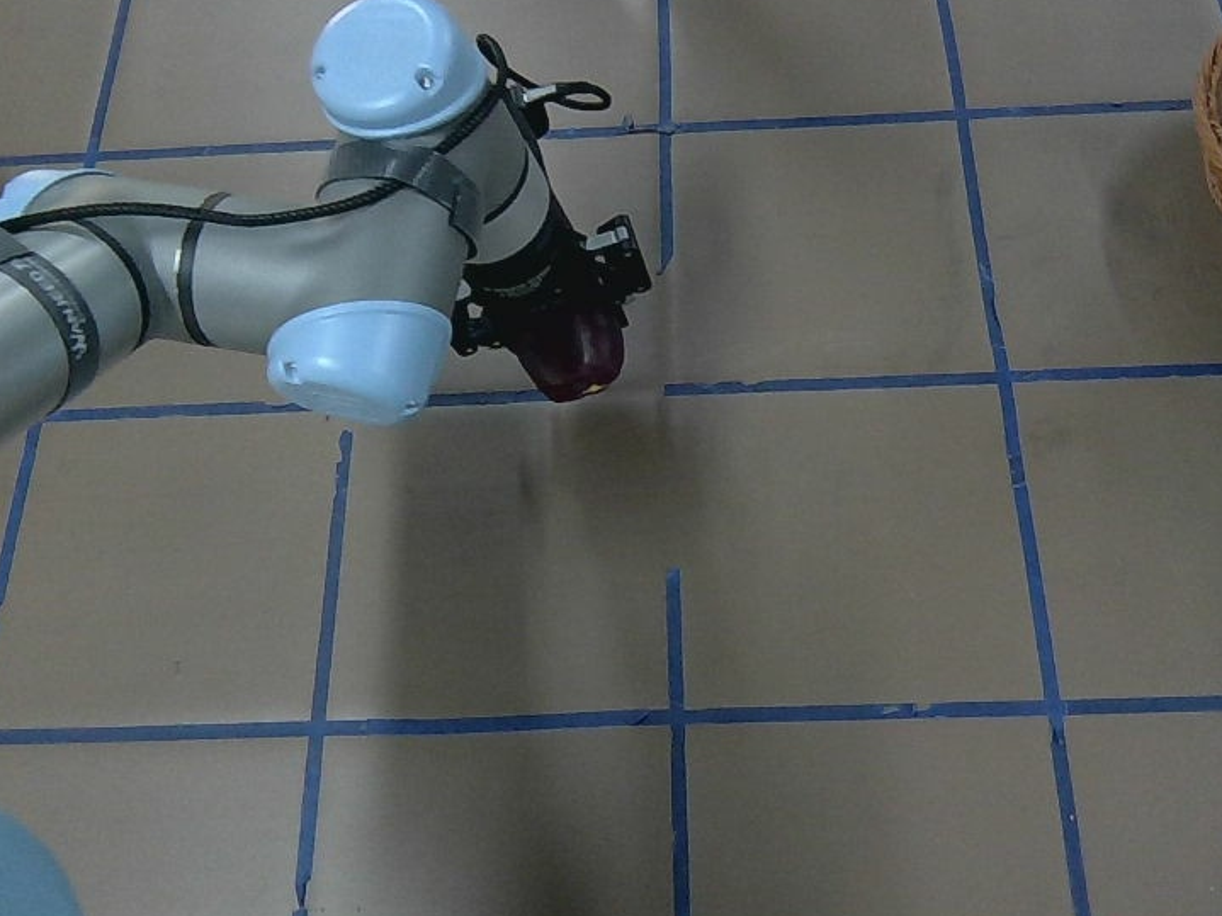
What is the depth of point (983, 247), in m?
0.919
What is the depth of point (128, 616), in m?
0.834
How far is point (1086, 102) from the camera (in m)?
0.967
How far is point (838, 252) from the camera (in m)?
0.927
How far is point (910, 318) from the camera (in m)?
0.901
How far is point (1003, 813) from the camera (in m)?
0.750
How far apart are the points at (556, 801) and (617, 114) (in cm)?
54.5
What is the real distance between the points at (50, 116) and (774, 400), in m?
0.679
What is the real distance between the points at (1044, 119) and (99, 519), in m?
0.793
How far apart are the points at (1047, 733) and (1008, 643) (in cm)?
6.2
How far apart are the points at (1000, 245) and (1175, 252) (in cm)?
13.1
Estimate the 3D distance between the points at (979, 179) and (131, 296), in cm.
66.2
